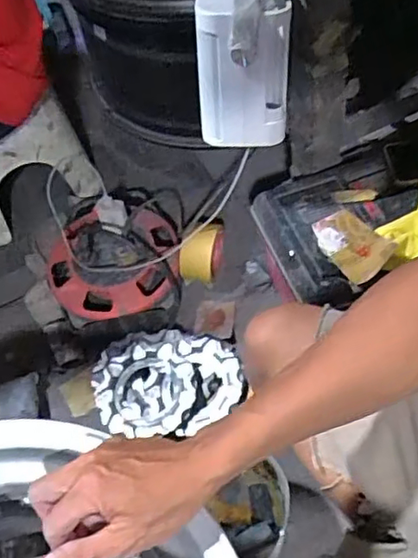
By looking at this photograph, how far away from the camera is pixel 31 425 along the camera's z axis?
0.522 m

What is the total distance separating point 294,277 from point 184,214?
347mm

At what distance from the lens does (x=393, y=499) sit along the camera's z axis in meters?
0.530

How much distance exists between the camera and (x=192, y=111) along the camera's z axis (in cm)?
108.0

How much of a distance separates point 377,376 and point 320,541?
400 mm

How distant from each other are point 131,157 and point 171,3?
32.3 centimetres

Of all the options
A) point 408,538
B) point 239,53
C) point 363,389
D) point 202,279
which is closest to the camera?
point 363,389

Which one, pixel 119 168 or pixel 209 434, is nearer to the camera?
pixel 209 434

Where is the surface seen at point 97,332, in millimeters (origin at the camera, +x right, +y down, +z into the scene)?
(-166, 77, 868)

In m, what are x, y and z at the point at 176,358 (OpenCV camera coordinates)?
(-0.045, 0.111, 0.827)

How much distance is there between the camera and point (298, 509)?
74.8 centimetres

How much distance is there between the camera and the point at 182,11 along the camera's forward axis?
0.825m

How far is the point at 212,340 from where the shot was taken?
0.834 m

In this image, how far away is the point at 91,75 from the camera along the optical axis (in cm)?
118.5

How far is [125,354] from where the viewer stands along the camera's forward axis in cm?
84.3

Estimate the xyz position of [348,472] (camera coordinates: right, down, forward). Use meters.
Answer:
(0.138, 0.189, 0.570)

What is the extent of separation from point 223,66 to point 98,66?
69.7 centimetres

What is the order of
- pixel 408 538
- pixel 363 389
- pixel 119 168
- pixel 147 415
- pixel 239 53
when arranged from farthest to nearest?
1. pixel 119 168
2. pixel 147 415
3. pixel 239 53
4. pixel 408 538
5. pixel 363 389

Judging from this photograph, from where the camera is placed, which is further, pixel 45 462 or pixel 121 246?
pixel 121 246

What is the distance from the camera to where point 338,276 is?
688 millimetres

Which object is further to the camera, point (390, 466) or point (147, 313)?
point (147, 313)

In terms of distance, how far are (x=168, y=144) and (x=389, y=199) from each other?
483mm

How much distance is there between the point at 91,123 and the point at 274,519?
2.588 ft
